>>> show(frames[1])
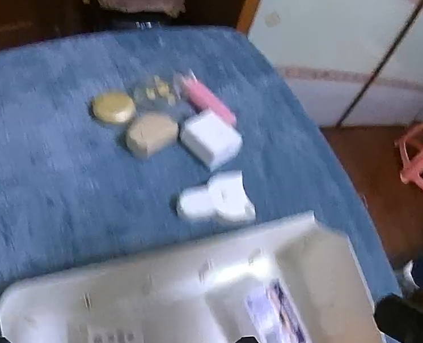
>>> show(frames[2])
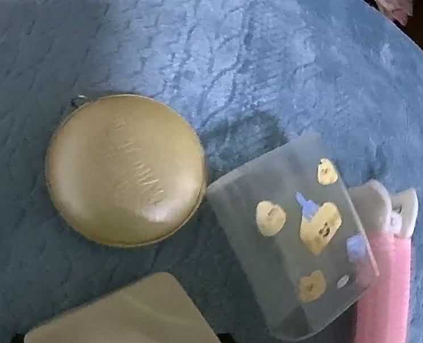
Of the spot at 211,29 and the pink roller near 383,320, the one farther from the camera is the spot at 211,29.
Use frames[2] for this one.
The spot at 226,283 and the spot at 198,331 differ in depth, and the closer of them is the spot at 198,331.
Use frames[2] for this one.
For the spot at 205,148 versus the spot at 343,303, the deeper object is the spot at 205,148.
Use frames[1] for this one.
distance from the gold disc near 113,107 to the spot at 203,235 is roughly 0.19 metres
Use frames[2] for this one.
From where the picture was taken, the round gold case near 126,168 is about 0.11 metres away.
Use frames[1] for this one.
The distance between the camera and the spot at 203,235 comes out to 0.37 metres.
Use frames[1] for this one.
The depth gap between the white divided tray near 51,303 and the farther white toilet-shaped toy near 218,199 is 0.13 metres.
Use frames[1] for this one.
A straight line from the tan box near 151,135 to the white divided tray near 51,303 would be 0.22 metres long.
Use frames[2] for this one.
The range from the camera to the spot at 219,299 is 0.12 metres.
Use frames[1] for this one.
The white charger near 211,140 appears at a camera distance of 0.42 metres.
